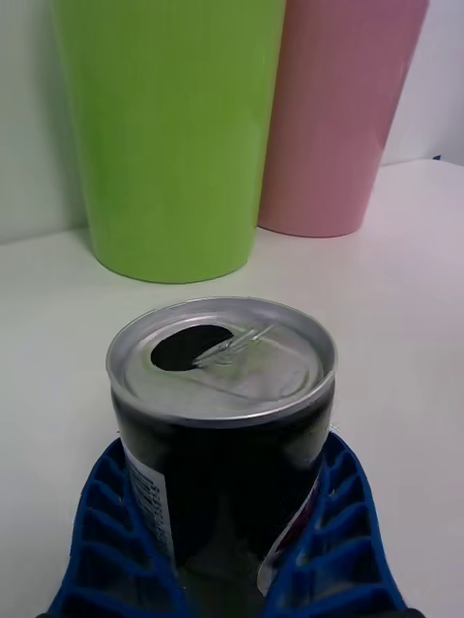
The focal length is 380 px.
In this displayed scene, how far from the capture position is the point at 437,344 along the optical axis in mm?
265

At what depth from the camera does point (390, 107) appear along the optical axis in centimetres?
34.0

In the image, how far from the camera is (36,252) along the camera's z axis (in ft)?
1.096

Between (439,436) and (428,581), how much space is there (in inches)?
2.98

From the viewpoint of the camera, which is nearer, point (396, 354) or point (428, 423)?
point (428, 423)

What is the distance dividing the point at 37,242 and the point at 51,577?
28.8 centimetres

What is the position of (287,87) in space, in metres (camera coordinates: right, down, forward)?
(0.048, -0.189, 0.319)

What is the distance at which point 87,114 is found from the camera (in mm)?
246

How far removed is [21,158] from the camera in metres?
0.318

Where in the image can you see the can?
(222, 406)

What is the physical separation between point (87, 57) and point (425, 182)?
540 mm

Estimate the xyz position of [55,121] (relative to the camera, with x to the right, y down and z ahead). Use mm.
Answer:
(-148, -161, 318)

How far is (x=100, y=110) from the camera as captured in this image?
23.9 centimetres

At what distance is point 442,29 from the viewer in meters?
0.556

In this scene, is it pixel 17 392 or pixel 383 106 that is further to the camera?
pixel 383 106

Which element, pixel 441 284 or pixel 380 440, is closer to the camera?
pixel 380 440

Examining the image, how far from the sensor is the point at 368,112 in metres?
0.330

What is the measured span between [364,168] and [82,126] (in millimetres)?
256
